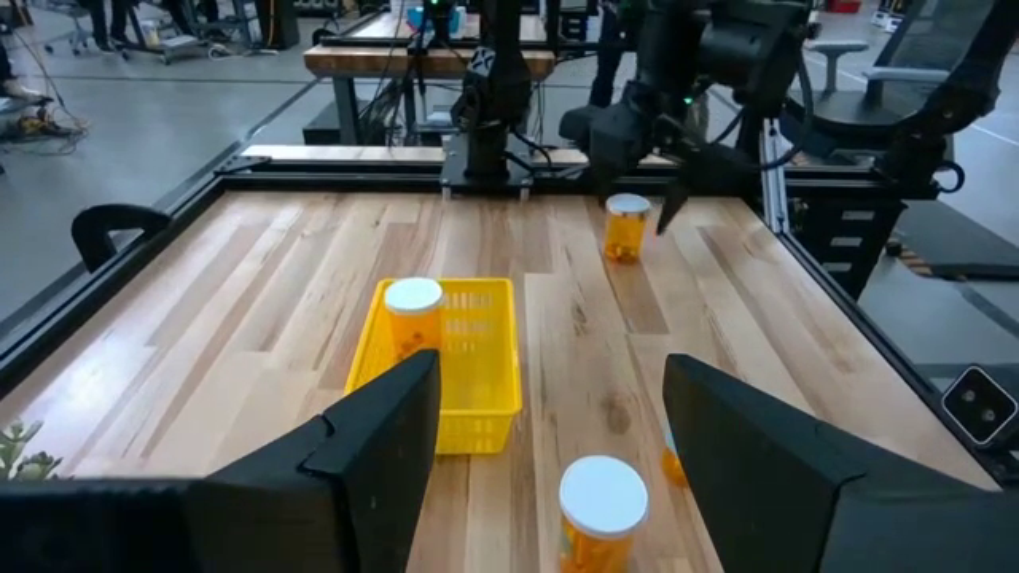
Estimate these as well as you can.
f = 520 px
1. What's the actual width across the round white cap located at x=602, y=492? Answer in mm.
45 millimeters
